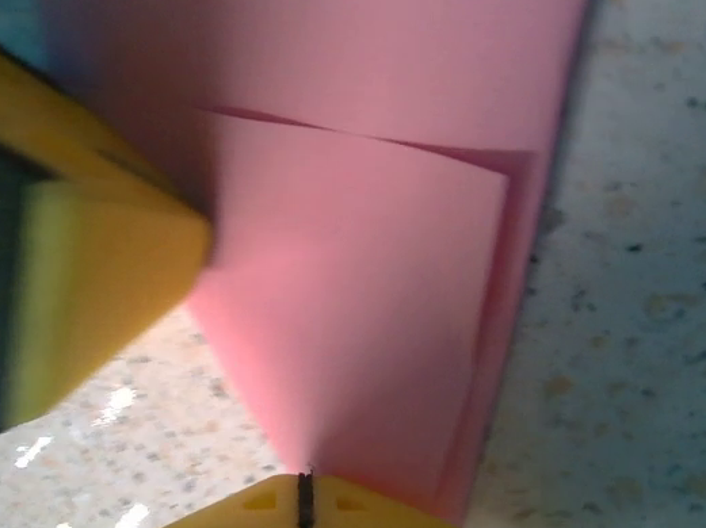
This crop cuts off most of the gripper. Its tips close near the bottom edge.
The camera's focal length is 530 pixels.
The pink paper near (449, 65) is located 72 millimetres from the end effector's fingertips.
